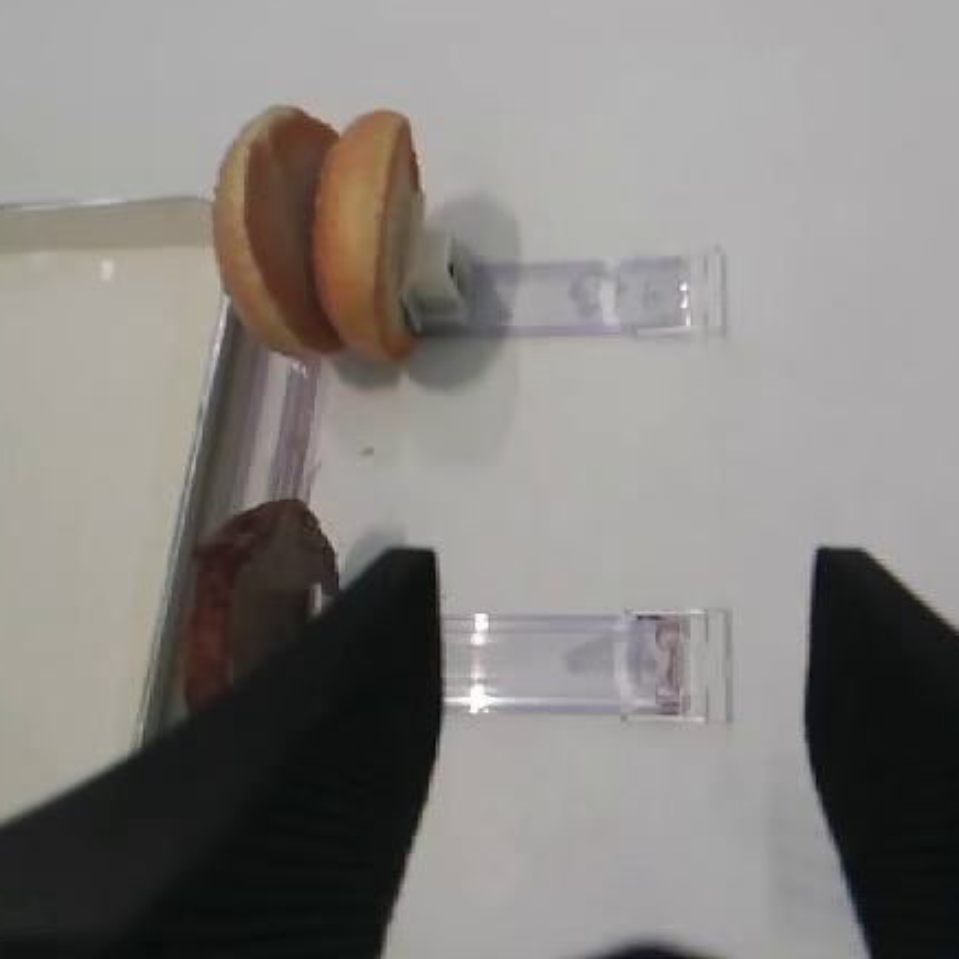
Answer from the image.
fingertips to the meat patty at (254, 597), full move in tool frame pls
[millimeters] 109 mm left / 105 mm down / 173 mm forward.
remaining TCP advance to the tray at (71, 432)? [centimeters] 30.0 cm.
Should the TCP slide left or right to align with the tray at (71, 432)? Left.
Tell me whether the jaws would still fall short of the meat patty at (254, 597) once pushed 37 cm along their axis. No.
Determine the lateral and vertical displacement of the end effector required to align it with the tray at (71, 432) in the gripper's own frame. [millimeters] 223 mm left / 107 mm down.
